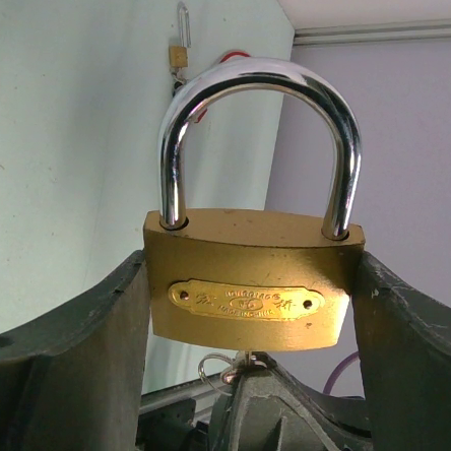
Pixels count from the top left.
Q: If a horizontal line swept up the image from its bottom edge, which would it touch first, the shackle or the brass padlock?
A: the brass padlock B: the shackle
A: A
Q: If you convert top-origin pixel y to y-up coordinates using y' = height - y, which has the larger y', the brass padlock or the shackle?
A: the shackle B: the brass padlock
A: A
